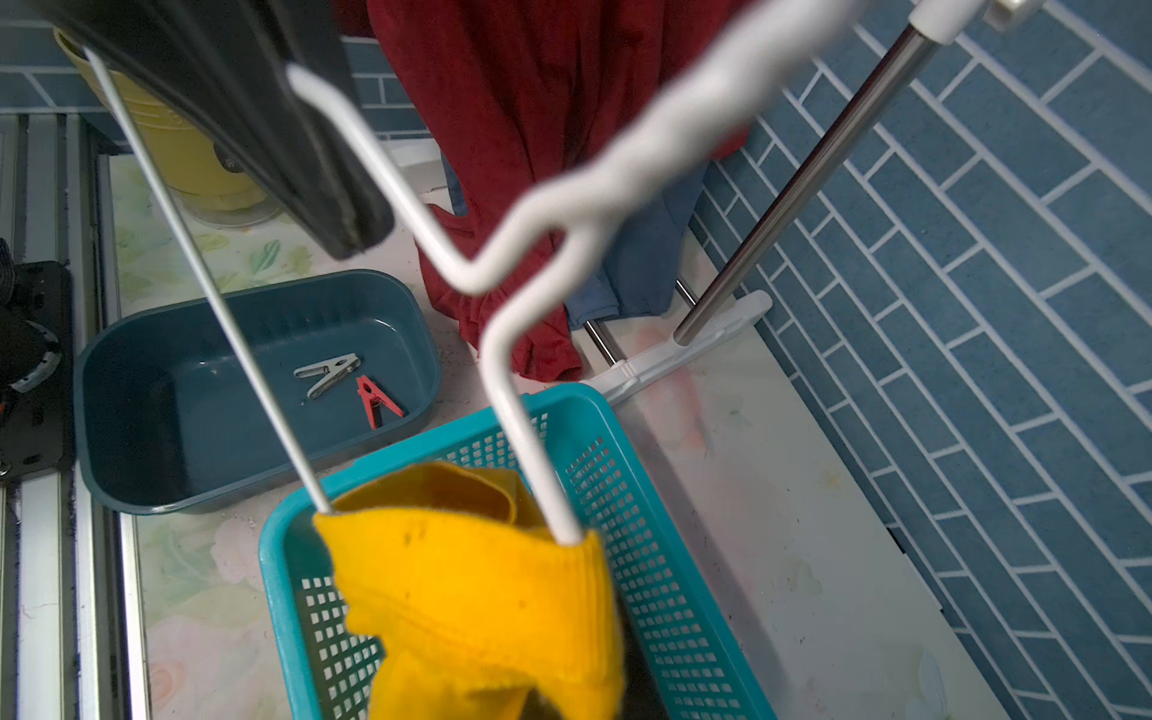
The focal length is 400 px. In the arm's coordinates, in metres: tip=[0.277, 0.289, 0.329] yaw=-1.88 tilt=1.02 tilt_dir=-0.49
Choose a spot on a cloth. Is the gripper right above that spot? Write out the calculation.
Cloth: pixel (525, 78)
Spot straight below the gripper: (482, 620)
Gap right in the picture ≈ -0.029 m, after correcting for the viewing angle (in raw pixels, the point is right of the landing spot)
Gap up in the picture ≈ 0.386 m
Picture right, in the arm's axes = (cos(yaw), sin(yaw)) = (cos(-1.88), sin(-1.88)) = (-0.304, -0.953)
Picture up, in the arm's axes = (-sin(yaw), cos(yaw)) = (0.953, -0.304)
Move = gap right × picture right + gap up × picture up = -0.029 × (-0.304, -0.953) + 0.386 × (0.953, -0.304) = (0.377, -0.090) m
Target = tip + move = (0.277, 0.289) + (0.377, -0.090) = (0.654, 0.199) m
Length of the move = √(0.377² + (-0.090)²) = 0.388 m
Lined up (within 0.02 m)? 0.388 ≥ 0.02, so no
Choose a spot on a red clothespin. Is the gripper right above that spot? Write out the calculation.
Red clothespin: pixel (374, 396)
Spot straight below the gripper: (482, 620)
Gap right in the picture ≈ -0.129 m
Gap up in the picture ≈ 0.178 m
Picture right, in the arm's axes = (cos(yaw), sin(yaw)) = (cos(-1.88), sin(-1.88)) = (-0.304, -0.953)
Picture up, in the arm's axes = (-sin(yaw), cos(yaw)) = (0.953, -0.304)
Move = gap right × picture right + gap up × picture up = -0.129 × (-0.304, -0.953) + 0.178 × (0.953, -0.304) = (0.209, 0.069) m
Target = tip + move = (0.277, 0.289) + (0.209, 0.069) = (0.486, 0.358) m
Length of the move = √(0.209² + 0.069²) = 0.220 m
Lined up (within 0.02 m)? 0.220 ≥ 0.02, so no
